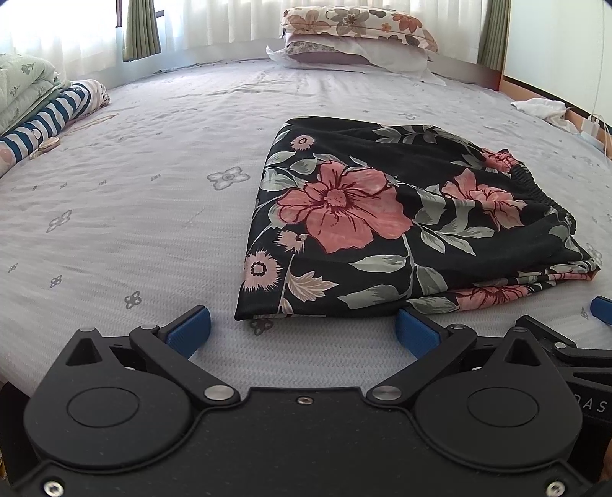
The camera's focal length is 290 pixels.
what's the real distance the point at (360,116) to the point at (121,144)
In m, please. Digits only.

0.412

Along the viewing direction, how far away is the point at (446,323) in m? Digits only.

0.148

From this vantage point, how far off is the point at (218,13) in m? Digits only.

1.251

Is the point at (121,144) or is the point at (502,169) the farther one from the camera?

point at (121,144)

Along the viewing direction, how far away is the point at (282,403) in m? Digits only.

0.057

